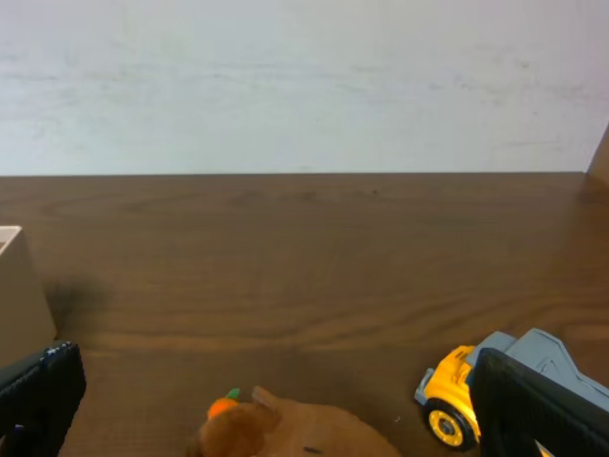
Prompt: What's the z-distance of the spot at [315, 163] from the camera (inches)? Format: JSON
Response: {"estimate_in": 24.4}

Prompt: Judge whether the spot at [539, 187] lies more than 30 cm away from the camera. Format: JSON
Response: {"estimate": true}

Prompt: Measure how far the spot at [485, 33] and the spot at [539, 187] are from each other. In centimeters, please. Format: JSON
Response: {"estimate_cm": 23.8}

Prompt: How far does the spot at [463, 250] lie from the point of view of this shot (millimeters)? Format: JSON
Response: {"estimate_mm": 471}

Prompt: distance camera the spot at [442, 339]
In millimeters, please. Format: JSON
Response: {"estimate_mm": 351}

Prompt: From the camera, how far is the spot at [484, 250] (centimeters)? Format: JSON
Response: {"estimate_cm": 47.4}

